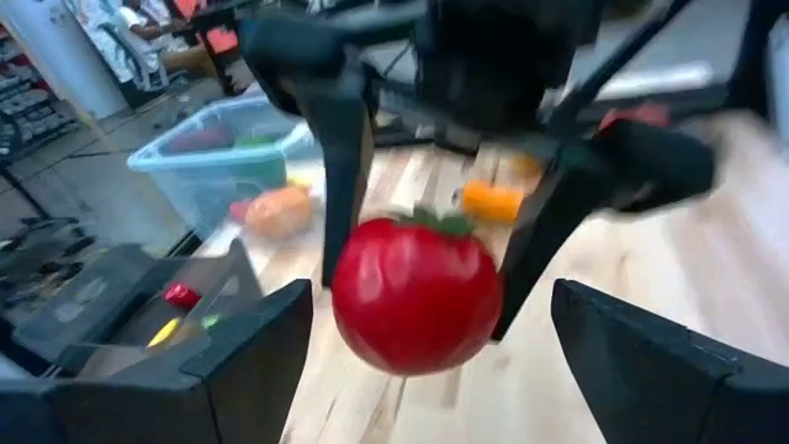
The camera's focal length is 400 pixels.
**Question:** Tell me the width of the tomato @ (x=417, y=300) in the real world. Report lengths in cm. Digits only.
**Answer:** 6.0

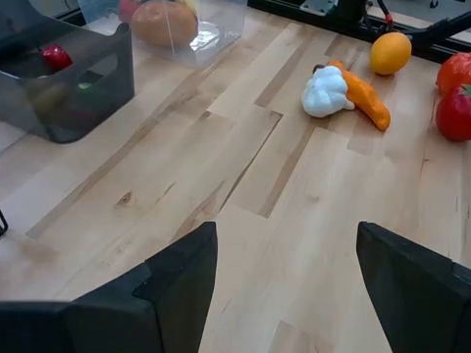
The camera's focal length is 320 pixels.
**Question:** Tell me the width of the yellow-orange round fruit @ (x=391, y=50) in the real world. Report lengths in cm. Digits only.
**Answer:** 5.8

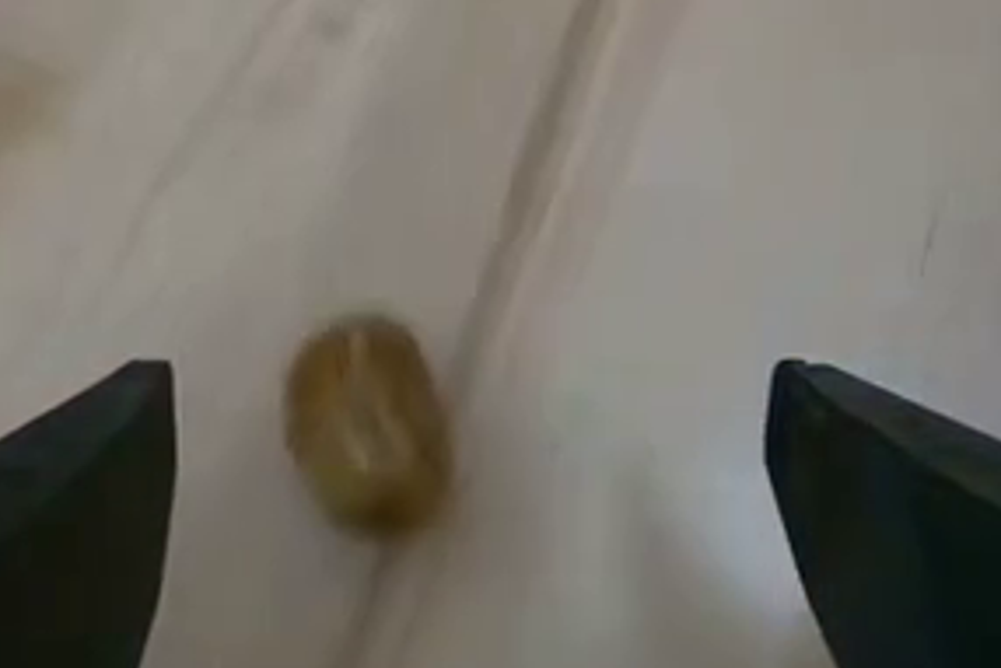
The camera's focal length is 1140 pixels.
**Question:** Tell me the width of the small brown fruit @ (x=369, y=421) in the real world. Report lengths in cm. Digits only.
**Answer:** 2.2

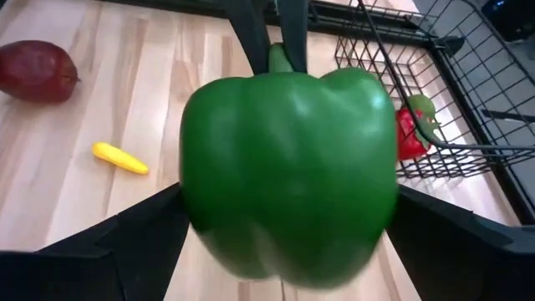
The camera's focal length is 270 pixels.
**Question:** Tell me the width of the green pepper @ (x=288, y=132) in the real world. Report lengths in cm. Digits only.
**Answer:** 6.7

